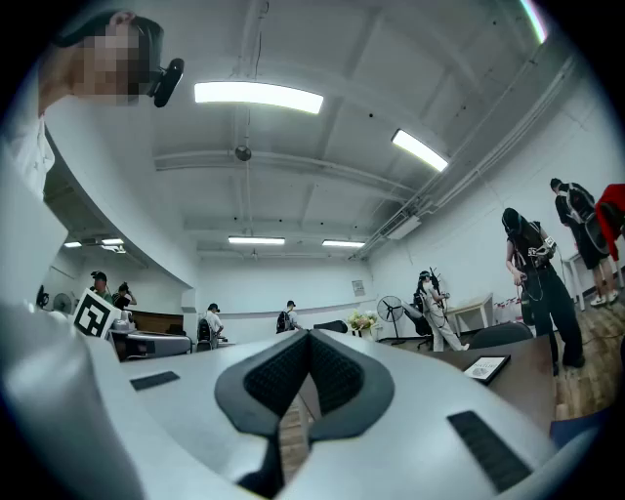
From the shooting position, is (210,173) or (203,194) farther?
(203,194)

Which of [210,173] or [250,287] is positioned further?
[250,287]

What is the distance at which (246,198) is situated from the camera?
2.587 meters

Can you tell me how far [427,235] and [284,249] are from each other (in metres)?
3.698

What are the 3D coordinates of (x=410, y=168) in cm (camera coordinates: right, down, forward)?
(199.4, -178.9, 241.2)

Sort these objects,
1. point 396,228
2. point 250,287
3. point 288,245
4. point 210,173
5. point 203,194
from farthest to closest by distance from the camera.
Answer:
point 288,245
point 250,287
point 396,228
point 203,194
point 210,173

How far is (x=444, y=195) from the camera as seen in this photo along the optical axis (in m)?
2.145

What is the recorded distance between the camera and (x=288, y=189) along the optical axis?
2.649 m

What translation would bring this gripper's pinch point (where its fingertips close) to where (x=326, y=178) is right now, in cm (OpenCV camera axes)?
(25.0, -139.3, 223.8)

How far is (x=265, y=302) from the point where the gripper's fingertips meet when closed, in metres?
3.884

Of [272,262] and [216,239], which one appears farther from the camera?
[272,262]

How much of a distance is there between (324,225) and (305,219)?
651mm

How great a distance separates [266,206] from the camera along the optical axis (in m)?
2.924

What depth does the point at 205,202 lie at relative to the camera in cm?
244.8

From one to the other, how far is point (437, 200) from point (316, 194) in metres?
2.532

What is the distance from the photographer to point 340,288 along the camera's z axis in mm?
4391

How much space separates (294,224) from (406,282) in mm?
3309

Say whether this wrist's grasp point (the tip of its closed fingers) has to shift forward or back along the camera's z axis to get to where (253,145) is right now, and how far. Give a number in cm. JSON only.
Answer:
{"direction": "forward", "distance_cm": 172.4}

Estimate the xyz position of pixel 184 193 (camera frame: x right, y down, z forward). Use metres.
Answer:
(-2.411, -1.179, 2.133)

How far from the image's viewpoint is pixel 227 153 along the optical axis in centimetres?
170.9

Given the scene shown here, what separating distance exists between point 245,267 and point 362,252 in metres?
3.522

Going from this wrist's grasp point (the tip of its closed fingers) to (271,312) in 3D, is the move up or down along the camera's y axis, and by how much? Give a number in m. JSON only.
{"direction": "down", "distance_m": 1.403}

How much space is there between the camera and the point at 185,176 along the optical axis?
1.849m

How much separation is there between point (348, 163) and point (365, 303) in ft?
12.887

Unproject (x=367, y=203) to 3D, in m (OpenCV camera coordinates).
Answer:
(1.284, -1.229, 3.202)

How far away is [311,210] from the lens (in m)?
3.224

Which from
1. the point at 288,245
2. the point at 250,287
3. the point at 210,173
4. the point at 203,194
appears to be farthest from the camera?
the point at 288,245
